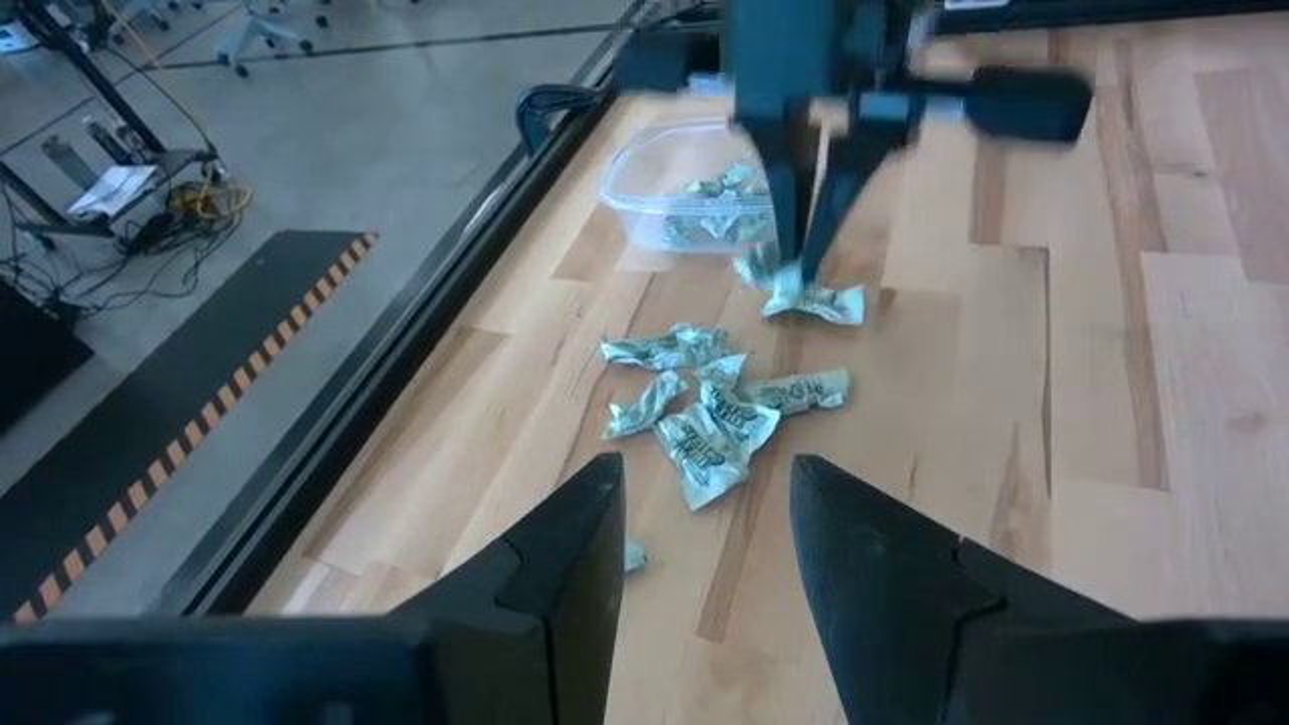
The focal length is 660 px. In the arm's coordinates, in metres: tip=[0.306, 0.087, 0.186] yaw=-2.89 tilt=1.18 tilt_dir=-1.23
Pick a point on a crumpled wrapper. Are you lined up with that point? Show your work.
Crumpled wrapper: pixel (816, 303)
Spot straight below the gripper: below the image
Error right in the image: about 0.054 m
Error up in the image: about 0.230 m
Image right, in the arm's axes = (cos(yaw), sin(yaw)) = (cos(-2.89), sin(-2.89)) = (-0.969, -0.249)
Image up, in the arm's axes = (-sin(yaw), cos(yaw)) = (0.249, -0.969)
Move = error right * image right + error up * image up = 0.054 * (-0.969, -0.249) + 0.230 * (0.249, -0.969) = (0.005, -0.236) m
Target = tip + move = (0.306, 0.087) + (0.005, -0.236) = (0.311, -0.149) m
Length of the move = sqrt(0.005^2 + (-0.236)^2) = 0.236 m
Lined up (within 0.02 m)? 0.236 >= 0.02, so no
